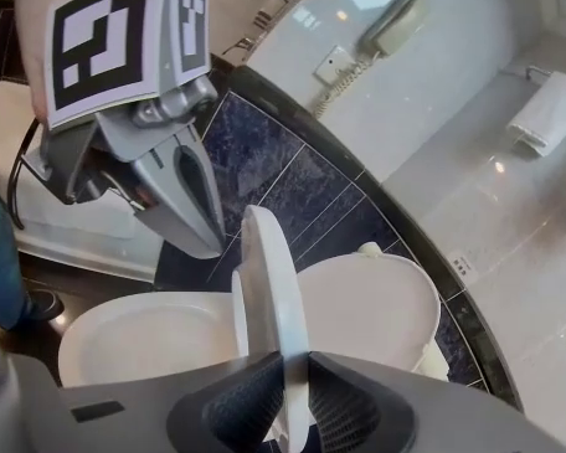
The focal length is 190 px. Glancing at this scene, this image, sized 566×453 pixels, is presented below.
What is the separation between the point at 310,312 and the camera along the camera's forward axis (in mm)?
429

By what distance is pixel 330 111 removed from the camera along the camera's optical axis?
0.457 meters

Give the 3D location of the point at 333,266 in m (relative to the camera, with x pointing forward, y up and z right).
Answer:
(0.444, -0.097, 0.125)

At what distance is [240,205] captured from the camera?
1.986 feet

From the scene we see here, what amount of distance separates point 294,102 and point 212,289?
2.904ft

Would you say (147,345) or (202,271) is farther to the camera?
(202,271)

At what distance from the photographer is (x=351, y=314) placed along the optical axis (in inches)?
14.44

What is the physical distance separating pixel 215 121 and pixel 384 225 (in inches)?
23.29

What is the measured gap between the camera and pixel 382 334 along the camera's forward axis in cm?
30.6

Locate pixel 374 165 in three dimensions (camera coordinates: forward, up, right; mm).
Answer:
(602, 218, 309)

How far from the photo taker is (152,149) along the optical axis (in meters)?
0.102

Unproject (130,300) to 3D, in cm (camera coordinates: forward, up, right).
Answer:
(36.0, -16.1, -36.8)

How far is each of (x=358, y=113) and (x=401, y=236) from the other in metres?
0.391

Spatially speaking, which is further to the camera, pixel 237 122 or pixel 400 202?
pixel 400 202

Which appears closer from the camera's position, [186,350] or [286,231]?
[186,350]

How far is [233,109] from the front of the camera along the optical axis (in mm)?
412

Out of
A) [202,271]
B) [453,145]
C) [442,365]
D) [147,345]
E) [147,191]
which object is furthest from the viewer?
[202,271]

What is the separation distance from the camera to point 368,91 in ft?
1.413

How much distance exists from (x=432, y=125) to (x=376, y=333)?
0.694m

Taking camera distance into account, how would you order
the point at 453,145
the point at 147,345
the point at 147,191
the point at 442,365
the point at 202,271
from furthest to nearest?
the point at 202,271, the point at 453,145, the point at 147,345, the point at 442,365, the point at 147,191

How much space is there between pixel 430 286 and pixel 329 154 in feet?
1.444

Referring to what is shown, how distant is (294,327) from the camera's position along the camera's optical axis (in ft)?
0.324

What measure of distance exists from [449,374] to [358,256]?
0.412 metres
